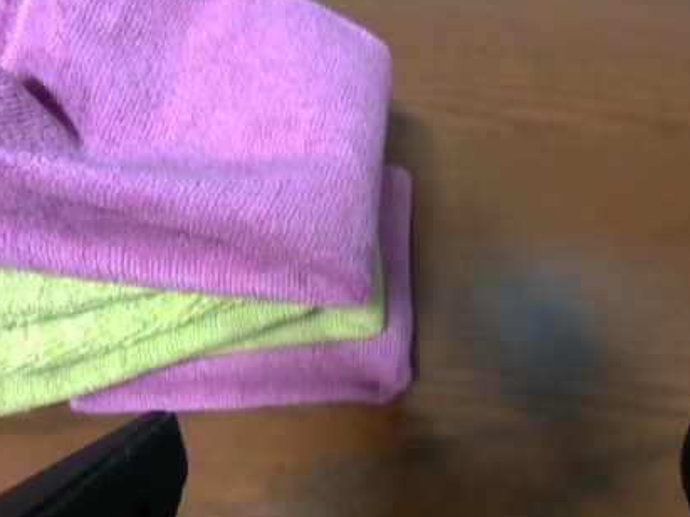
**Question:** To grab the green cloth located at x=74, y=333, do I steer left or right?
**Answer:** left

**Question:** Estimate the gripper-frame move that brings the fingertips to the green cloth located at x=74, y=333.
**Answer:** Left 126 mm, down 44 mm and forward 90 mm.

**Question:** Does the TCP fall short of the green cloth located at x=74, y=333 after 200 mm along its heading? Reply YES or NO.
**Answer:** NO.

